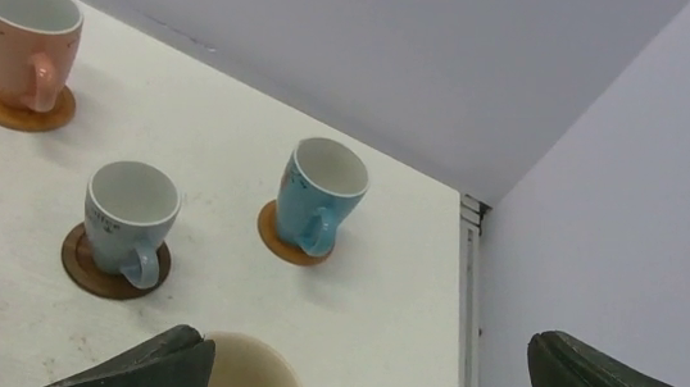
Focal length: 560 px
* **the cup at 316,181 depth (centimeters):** 57.4
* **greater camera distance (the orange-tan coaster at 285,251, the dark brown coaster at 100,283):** orange-tan coaster
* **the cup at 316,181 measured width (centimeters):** 7.3
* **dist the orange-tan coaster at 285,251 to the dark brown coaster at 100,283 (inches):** 7.3
